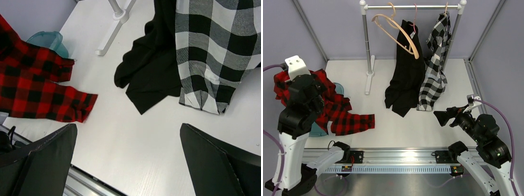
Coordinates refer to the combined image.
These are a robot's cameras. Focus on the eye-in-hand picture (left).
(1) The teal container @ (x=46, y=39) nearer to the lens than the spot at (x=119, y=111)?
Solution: No.
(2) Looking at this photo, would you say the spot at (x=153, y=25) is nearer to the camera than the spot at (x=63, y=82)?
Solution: Yes.
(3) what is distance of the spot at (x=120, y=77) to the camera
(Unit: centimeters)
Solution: 53.7
